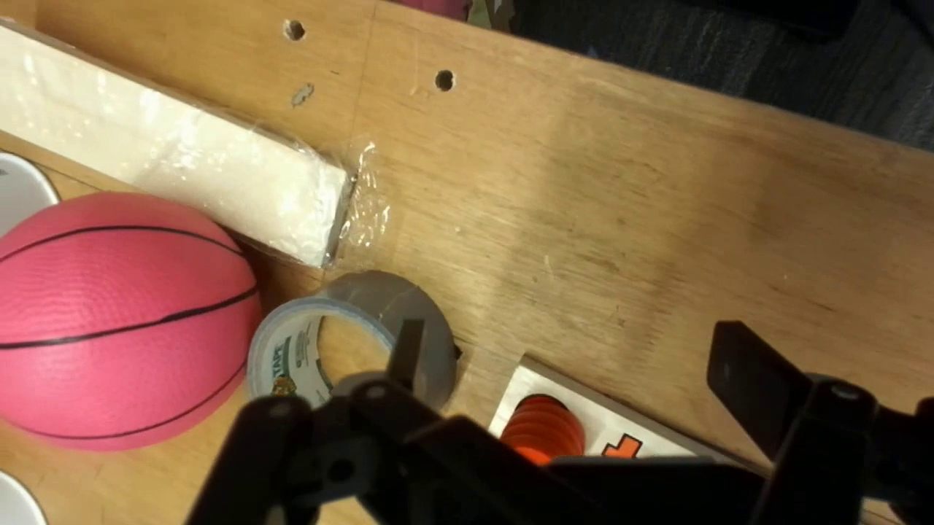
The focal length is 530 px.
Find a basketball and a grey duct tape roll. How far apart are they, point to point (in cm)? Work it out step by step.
Basketball: at (131, 301), depth ≈ 21.0 cm
Grey duct tape roll: at (377, 300), depth ≈ 24.5 cm
Gap in the image plane ≈ 9.0 cm
Depth gap = 24.5 − 21.0 = 3.5 cm
Straight-line distance = √(gap in the image plane² + depth gap²) = √(9.0² + 3.5²) = 9.7 cm
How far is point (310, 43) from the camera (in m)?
0.26
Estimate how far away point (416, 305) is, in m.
0.26
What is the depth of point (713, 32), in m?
0.97
